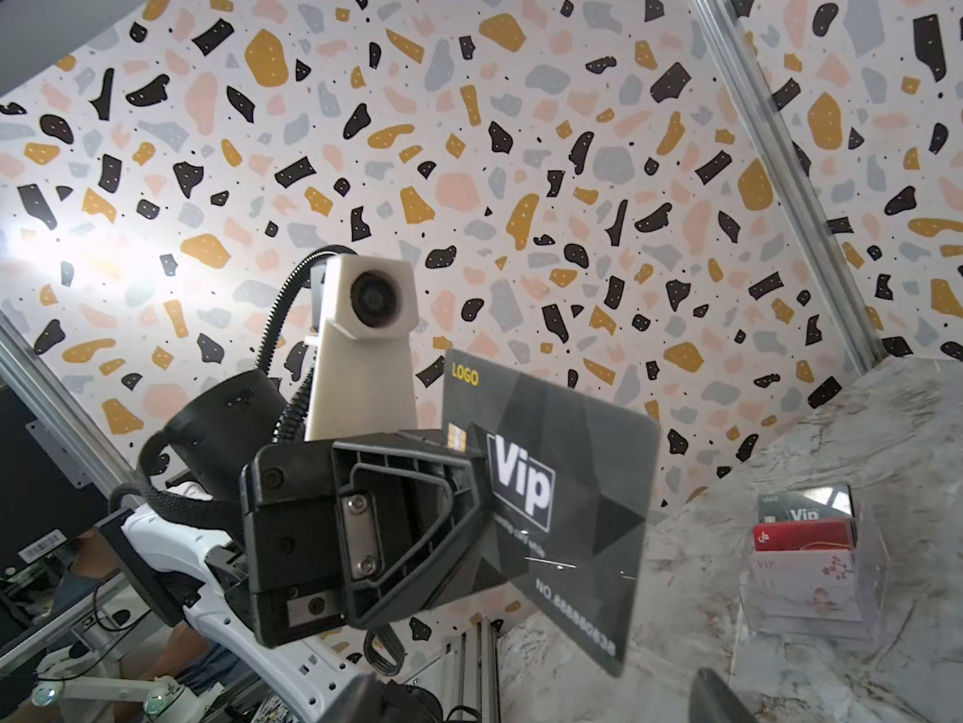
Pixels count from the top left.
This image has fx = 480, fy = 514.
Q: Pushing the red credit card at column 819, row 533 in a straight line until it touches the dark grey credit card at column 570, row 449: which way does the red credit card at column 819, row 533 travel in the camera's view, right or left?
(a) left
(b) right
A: a
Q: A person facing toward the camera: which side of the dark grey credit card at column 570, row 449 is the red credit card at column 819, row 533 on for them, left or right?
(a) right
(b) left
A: b
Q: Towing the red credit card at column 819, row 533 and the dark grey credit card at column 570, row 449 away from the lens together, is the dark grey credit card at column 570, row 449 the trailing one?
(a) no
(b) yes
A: b
